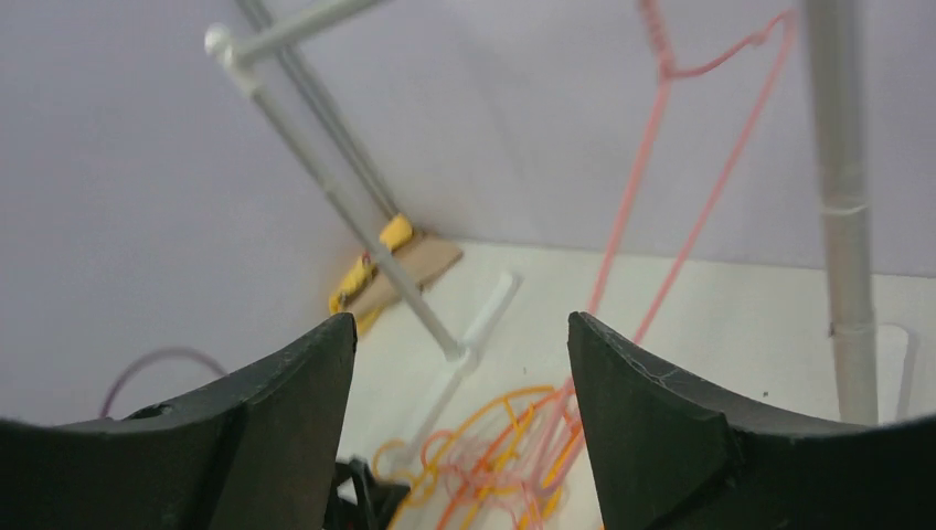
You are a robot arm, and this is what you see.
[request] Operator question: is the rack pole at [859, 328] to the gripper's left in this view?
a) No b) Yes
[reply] a
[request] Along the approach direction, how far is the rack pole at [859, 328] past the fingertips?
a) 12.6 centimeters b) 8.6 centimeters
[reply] b
